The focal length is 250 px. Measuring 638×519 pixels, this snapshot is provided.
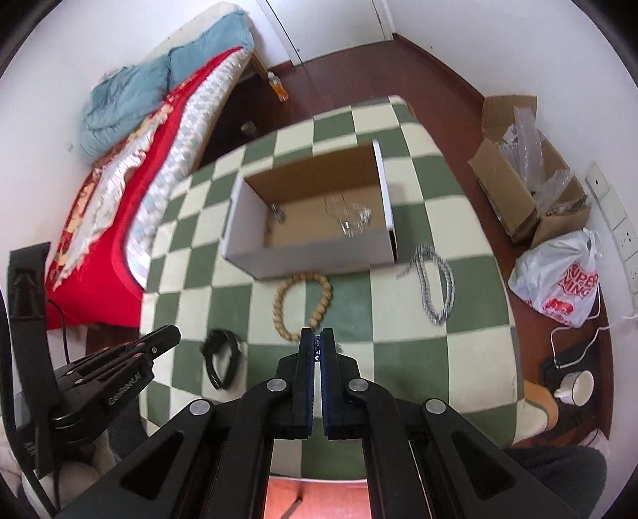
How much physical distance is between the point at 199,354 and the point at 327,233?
0.235 metres

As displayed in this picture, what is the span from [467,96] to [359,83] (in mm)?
632

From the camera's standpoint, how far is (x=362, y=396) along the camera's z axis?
0.070 meters

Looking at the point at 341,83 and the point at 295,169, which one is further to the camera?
the point at 341,83

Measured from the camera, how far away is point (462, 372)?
18.5cm

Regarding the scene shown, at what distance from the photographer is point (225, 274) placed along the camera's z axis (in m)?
0.330

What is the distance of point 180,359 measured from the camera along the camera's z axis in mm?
302

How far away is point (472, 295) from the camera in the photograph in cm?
21.1

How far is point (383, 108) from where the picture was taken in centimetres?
36.8

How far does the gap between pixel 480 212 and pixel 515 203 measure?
177 millimetres

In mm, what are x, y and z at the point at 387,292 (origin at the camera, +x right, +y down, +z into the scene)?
(69, 33, 244)

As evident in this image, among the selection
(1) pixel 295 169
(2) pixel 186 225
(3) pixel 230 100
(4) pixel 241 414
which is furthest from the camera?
(3) pixel 230 100

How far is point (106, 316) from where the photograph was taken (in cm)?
67.6

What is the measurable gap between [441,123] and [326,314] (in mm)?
1032

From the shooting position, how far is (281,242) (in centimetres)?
31.7

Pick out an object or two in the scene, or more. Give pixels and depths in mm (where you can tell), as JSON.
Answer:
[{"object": "black smartwatch", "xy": [221, 357], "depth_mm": 279}, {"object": "heavy silver chain necklace", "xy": [433, 280]}, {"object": "bed", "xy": [116, 199]}, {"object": "counter", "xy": [438, 360], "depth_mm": 199}, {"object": "open white cardboard box", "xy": [314, 247], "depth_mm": 226}, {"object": "wooden bead bracelet", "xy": [302, 304]}]

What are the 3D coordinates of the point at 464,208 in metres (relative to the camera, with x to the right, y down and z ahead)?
(0.168, -0.061, 0.249)

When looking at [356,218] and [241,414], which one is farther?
[356,218]
